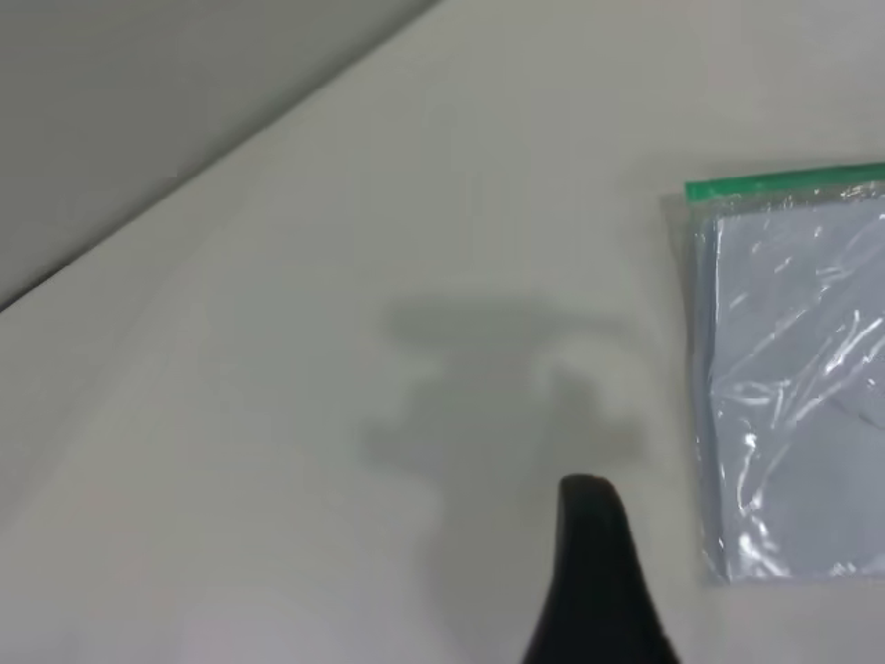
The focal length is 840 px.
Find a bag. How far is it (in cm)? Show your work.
Location: (802, 374)
Edge pixels: (780, 173), (794, 577)
Size in pixels = sqrt((794 - 780)^2 + (577 - 173)^2) = 404 px
Physical size: about 23.6 cm
Distance = focal length * physical size / size in pixels = 840 * 23.6 / 404 = 49.1 cm
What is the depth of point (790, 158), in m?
0.506
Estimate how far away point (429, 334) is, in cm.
52.1
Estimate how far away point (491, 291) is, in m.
0.519
